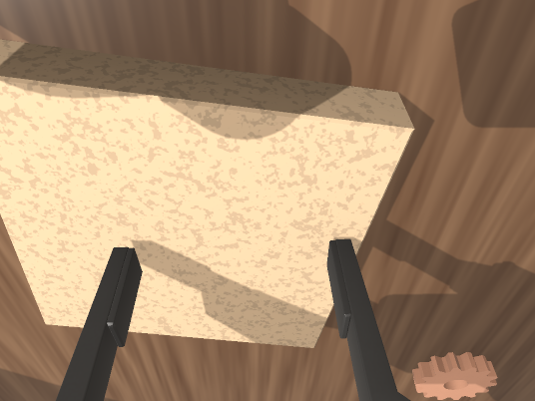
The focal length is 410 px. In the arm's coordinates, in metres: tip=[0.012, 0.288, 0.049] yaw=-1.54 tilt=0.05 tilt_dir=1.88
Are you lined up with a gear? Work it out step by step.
Gear: pixel (454, 368)
Where the gripper would land: (234, 246)
Gap right in the image: about 0.111 m
Gap up in the image: about -0.118 m
Image right, in the arm's axes = (cos(yaw), sin(yaw)) = (cos(-1.54), sin(-1.54)) = (0.031, -1.000)
Image up, in the arm's axes = (-sin(yaw), cos(yaw)) = (1.000, 0.031)
Move = gap right * image right + gap up * image up = 0.111 * (0.031, -1.000) + (-0.118) * (1.000, 0.031) = (-0.115, -0.115) m
Target = tip + move = (0.012, 0.288) + (-0.115, -0.115) = (-0.103, 0.173) m
Length of the move = sqrt((-0.115)^2 + (-0.115)^2) = 0.163 m
Lined up (within 0.02 m)? 0.163 >= 0.02, so no
